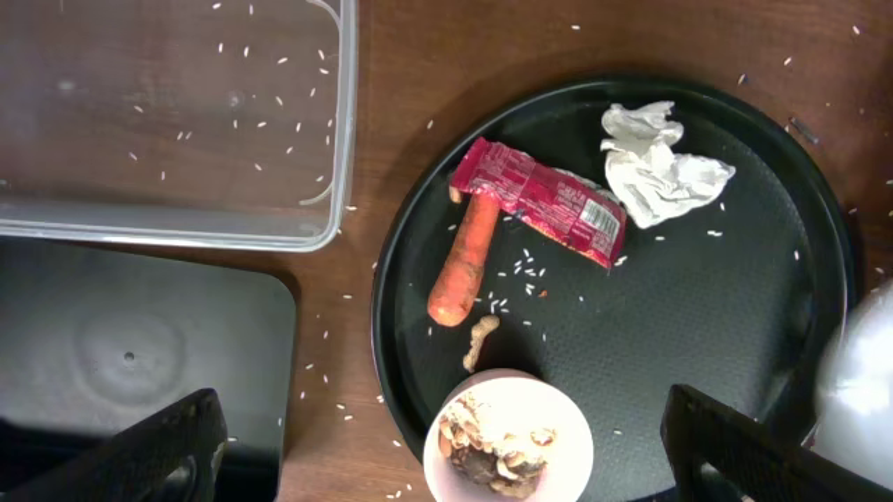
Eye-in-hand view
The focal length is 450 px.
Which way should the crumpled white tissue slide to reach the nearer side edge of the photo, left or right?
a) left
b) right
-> b)
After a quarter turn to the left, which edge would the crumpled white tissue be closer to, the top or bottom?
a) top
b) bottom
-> a)
